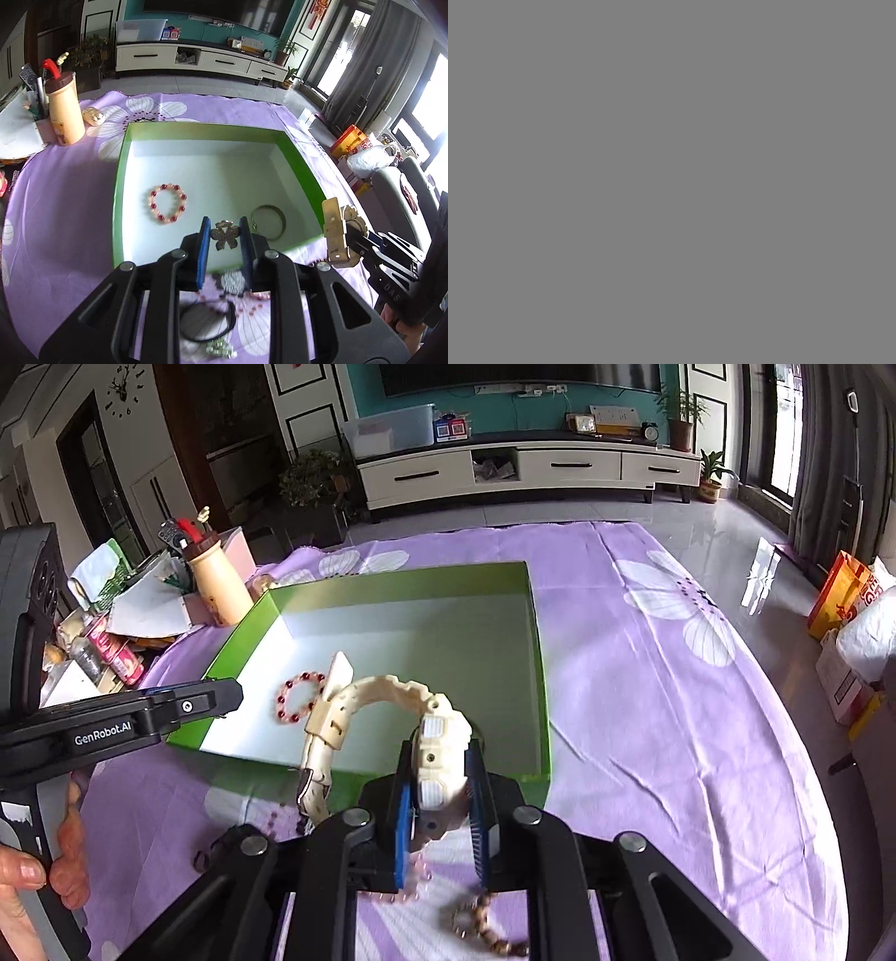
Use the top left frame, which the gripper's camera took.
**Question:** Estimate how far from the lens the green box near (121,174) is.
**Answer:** 17.8 cm

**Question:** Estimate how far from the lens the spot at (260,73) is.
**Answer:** 183.5 cm

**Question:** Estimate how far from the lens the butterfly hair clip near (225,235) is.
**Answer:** 11.3 cm

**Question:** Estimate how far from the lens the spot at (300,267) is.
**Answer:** 6.8 cm

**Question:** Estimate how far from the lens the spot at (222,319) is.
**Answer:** 15.9 cm

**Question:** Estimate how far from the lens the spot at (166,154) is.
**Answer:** 28.7 cm

